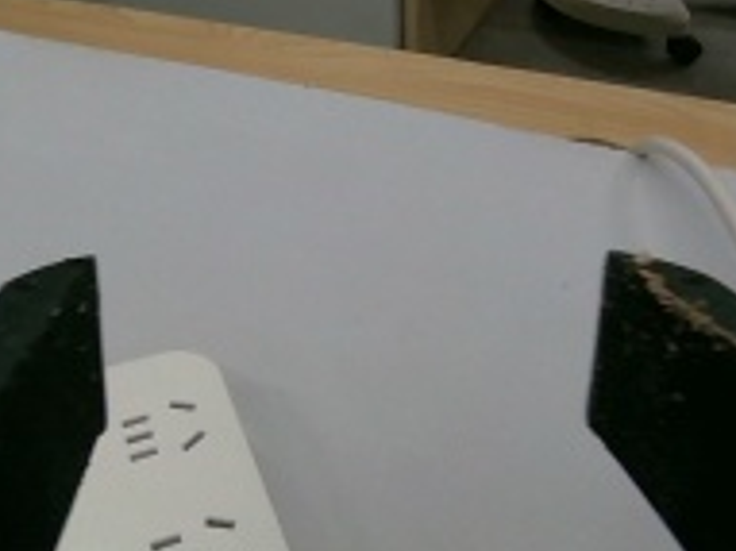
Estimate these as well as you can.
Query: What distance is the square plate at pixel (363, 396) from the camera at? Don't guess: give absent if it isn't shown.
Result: absent
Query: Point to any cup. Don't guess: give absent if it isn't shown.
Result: absent
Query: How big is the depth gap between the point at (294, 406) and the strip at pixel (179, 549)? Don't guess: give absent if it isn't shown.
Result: ~3.0 inches.
